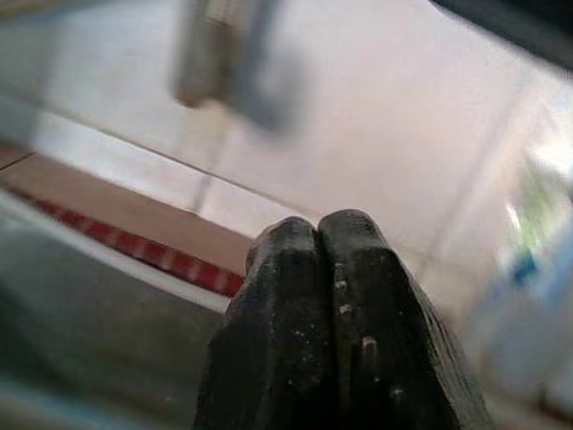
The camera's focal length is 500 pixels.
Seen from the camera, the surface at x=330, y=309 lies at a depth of 6.8 cm.
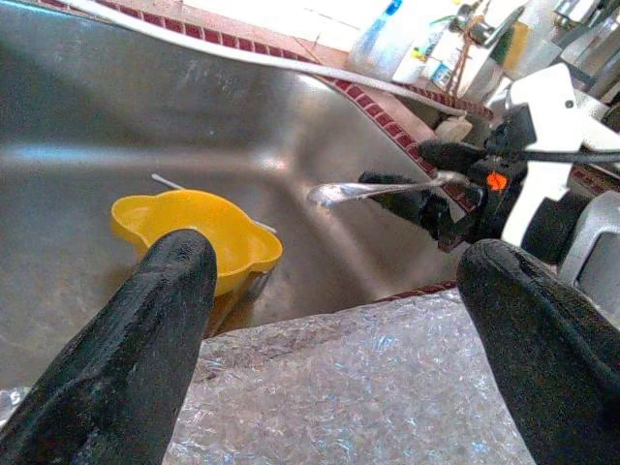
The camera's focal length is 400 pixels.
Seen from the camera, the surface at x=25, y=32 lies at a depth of 29.1 cm.
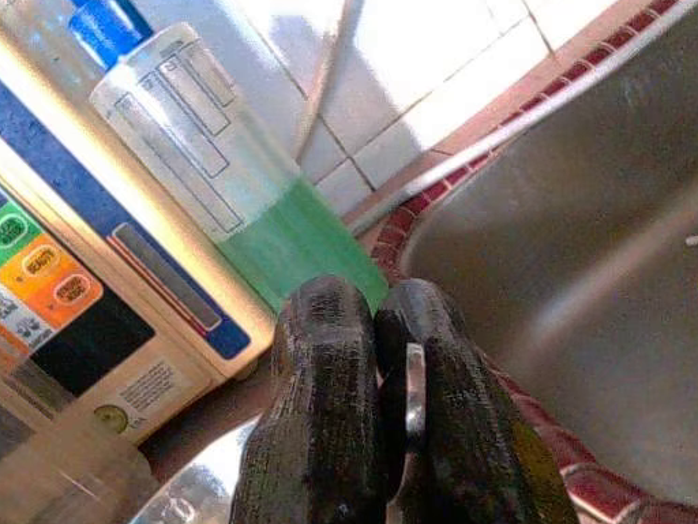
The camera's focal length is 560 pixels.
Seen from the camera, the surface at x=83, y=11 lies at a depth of 23.9 cm.
